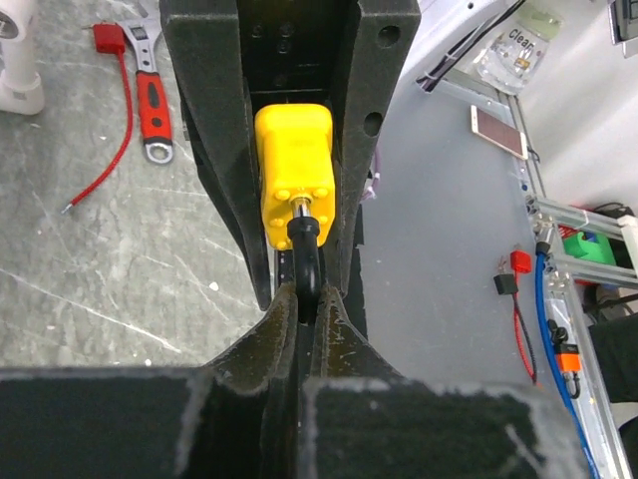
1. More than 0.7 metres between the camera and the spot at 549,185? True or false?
true
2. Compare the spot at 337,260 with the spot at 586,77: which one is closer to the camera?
spot at 337,260
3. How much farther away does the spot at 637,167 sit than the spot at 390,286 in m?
1.020
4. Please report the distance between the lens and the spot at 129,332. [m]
0.438
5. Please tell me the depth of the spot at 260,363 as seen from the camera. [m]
0.081
